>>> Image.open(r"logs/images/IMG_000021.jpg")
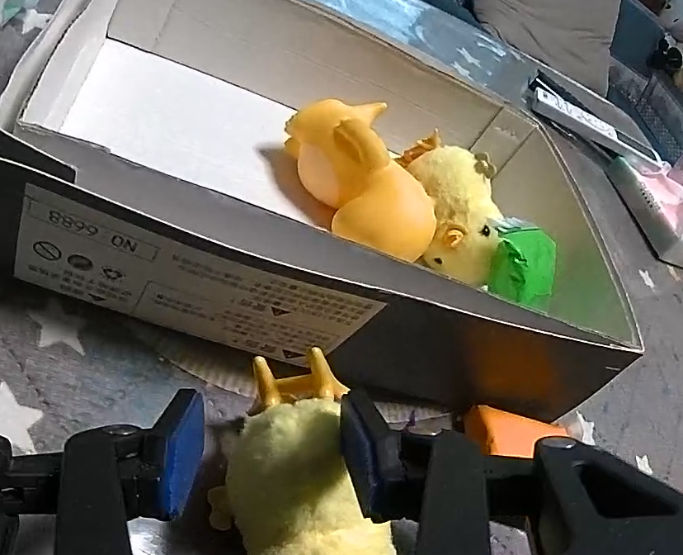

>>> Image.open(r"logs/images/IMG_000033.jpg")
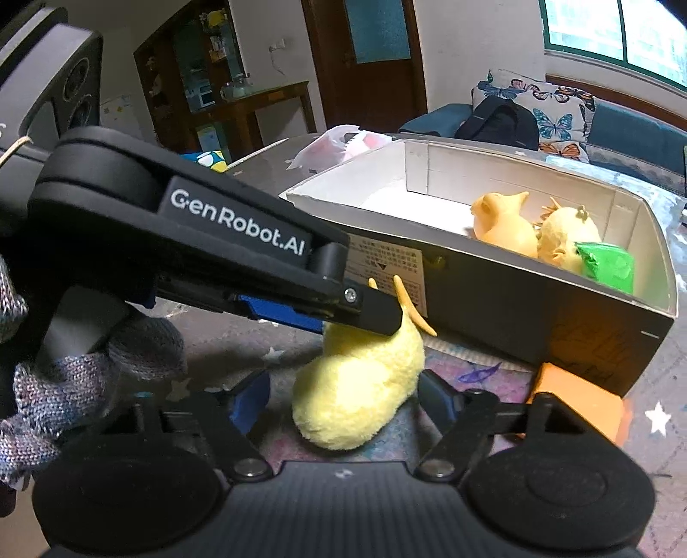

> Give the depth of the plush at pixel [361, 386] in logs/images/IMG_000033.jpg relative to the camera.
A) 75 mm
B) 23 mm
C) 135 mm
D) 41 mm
C
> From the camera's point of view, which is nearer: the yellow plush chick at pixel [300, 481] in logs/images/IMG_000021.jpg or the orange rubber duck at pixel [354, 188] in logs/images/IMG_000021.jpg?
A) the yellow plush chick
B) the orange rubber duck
A
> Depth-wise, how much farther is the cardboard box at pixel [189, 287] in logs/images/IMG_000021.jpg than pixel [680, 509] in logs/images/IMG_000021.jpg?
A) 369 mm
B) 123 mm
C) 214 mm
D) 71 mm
B
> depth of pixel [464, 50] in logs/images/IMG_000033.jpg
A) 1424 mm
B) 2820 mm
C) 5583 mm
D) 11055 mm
A
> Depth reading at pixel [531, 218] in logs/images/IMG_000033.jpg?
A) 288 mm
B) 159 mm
A
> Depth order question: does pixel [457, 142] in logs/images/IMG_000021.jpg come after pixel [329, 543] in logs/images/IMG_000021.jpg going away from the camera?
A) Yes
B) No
A
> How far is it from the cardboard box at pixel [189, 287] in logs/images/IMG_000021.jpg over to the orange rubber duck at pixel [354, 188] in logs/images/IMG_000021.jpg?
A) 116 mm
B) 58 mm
A
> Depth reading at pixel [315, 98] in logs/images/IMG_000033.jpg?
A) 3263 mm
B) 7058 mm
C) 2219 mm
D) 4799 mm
C
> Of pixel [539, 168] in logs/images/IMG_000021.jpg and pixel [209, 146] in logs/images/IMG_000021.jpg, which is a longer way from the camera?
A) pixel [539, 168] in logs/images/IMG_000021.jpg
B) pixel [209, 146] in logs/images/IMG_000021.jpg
A
